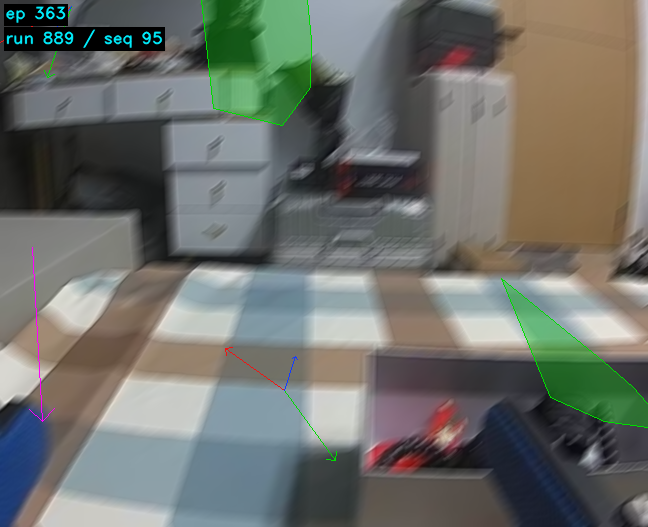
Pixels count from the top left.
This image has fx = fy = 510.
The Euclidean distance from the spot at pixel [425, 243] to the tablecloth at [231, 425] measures 1.26m.
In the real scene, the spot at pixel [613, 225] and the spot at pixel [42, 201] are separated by 2.58m, point to point.
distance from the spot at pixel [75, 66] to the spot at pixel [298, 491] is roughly 1.73m
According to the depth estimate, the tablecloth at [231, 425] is 0.29m from the camera.
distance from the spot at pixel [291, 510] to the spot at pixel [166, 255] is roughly 1.66m
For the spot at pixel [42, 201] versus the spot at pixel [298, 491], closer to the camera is the spot at pixel [298, 491].
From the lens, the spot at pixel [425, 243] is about 1.48m away.
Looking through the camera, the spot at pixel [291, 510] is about 0.22m away.
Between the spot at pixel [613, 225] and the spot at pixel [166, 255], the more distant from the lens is the spot at pixel [613, 225].
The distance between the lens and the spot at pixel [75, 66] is 1.52m.
